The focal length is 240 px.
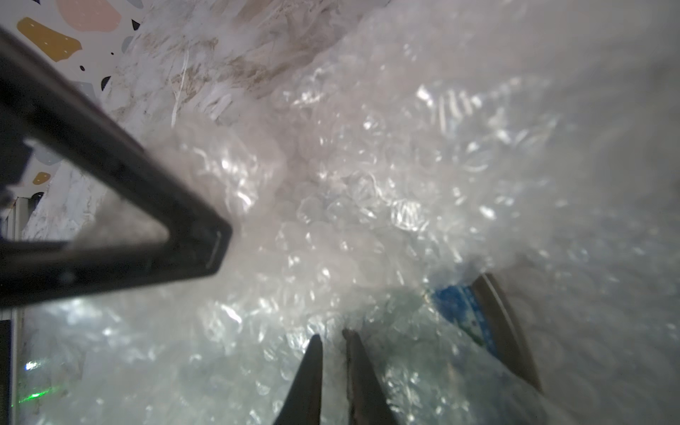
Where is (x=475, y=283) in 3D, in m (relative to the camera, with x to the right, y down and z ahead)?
(0.051, 0.025, 0.087)

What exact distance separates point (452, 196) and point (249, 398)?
132 mm

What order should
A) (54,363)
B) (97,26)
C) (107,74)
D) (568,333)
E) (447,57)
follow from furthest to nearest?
(107,74) > (97,26) > (54,363) > (447,57) > (568,333)

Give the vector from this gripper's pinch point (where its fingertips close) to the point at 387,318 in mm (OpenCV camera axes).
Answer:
(21, -9, 3)

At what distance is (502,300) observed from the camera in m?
0.084

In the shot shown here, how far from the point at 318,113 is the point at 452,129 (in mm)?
73

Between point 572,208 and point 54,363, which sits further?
point 54,363

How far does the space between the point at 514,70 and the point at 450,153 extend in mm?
39

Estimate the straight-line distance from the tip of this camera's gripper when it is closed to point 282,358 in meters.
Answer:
0.038

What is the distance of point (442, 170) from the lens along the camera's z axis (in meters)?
0.101

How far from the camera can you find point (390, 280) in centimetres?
10.1

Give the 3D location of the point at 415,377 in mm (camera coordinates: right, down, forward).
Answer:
(30, 58, 89)

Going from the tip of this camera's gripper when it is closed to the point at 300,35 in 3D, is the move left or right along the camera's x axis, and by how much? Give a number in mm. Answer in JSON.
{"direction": "left", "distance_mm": 24}

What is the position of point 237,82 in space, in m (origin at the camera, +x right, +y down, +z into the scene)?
(-0.075, -0.092, 0.183)

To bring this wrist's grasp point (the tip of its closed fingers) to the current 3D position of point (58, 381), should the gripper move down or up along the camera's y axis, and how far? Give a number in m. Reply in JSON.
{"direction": "down", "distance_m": 0.092}

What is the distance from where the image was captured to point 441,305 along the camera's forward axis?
9.1 cm

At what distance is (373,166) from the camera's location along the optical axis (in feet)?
0.381

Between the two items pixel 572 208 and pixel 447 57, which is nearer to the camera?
pixel 572 208

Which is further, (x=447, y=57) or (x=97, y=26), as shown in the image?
(x=97, y=26)

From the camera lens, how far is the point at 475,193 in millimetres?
94

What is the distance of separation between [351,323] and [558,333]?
71 millimetres

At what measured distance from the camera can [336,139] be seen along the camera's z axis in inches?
5.09

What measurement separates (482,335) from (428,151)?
2.75 inches

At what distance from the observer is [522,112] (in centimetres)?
9.2

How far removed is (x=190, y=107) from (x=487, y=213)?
0.235 meters

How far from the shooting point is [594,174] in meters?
0.079

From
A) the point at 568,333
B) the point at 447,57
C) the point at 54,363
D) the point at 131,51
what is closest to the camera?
the point at 568,333
